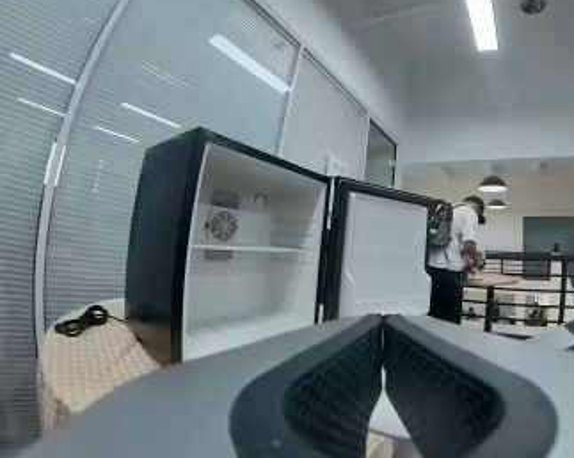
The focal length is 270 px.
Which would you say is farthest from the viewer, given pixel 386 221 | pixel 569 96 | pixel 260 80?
pixel 569 96

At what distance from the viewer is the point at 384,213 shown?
80.3 cm

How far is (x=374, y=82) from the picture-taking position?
256.0cm

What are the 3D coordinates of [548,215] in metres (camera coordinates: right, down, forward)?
(4.451, -0.072, 3.231)

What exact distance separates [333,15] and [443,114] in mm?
1971

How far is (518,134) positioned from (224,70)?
10.384ft

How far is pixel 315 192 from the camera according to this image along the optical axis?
2.592ft

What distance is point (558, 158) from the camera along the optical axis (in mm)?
1924

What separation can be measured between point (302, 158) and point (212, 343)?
1518 millimetres

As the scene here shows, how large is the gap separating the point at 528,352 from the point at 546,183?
5.464 metres

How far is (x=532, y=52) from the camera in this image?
1.870 meters

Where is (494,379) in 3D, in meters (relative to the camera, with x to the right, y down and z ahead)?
(0.050, 0.042, 0.052)

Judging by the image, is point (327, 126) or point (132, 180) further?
point (327, 126)

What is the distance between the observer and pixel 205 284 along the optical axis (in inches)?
30.23

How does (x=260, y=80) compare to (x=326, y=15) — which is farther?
(x=326, y=15)

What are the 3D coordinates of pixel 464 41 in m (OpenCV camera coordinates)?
(1.940, -2.187, 2.159)

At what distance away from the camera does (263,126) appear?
1.609m

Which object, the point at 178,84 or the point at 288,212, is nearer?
the point at 288,212

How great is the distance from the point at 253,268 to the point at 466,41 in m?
3.351

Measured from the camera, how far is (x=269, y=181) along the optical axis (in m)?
0.762

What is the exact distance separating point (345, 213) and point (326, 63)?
1.786 metres

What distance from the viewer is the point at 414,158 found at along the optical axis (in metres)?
3.135

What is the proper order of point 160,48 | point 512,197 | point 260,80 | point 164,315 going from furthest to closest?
point 512,197
point 260,80
point 160,48
point 164,315
